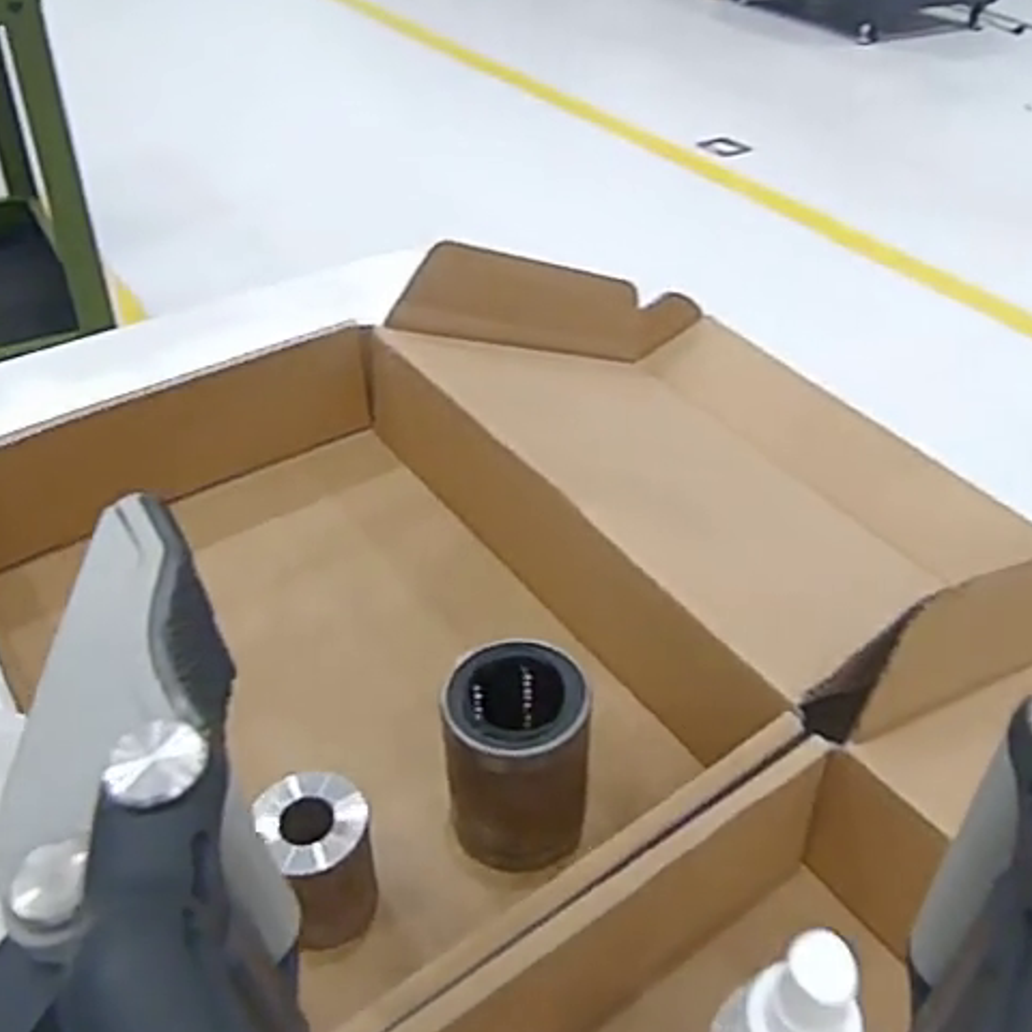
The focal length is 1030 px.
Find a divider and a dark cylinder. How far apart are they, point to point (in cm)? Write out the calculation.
Divider: at (588, 876), depth ≈ 30.9 cm
Dark cylinder: at (517, 751), depth ≈ 33.7 cm
Gap in the image plane ≈ 3.9 cm
Depth gap = 33.7 - 30.9 = 2.8 cm
Distance = sqrt(gap in the image plane^2 + depth gap^2) = sqrt(3.9^2 + 2.8^2) = 4.8 cm
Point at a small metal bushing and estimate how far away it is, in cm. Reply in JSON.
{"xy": [312, 856], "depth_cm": 32.6}
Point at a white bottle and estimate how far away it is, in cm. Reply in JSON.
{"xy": [781, 1026], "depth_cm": 22.6}
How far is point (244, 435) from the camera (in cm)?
52.5
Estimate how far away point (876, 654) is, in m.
0.360
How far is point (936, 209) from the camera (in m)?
2.405
